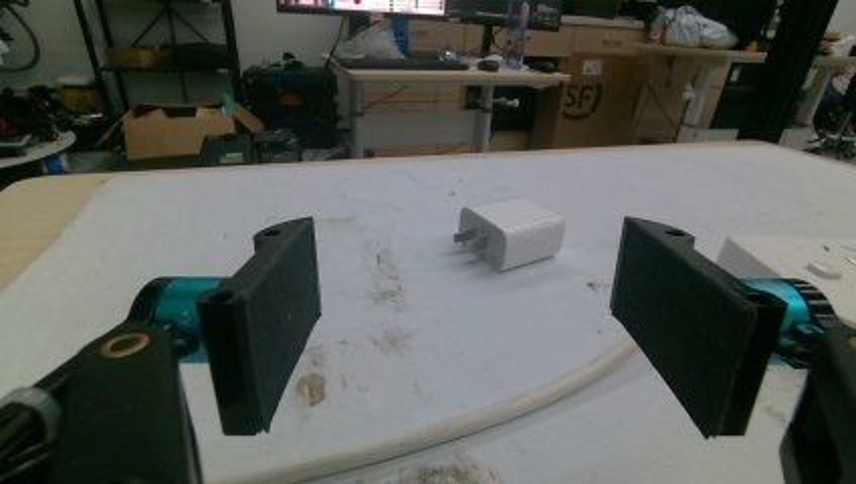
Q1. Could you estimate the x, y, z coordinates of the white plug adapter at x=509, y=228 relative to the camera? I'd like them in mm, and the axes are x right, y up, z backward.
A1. (47, 8, -256)

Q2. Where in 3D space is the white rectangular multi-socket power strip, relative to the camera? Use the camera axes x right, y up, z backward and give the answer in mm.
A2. (208, -9, -237)

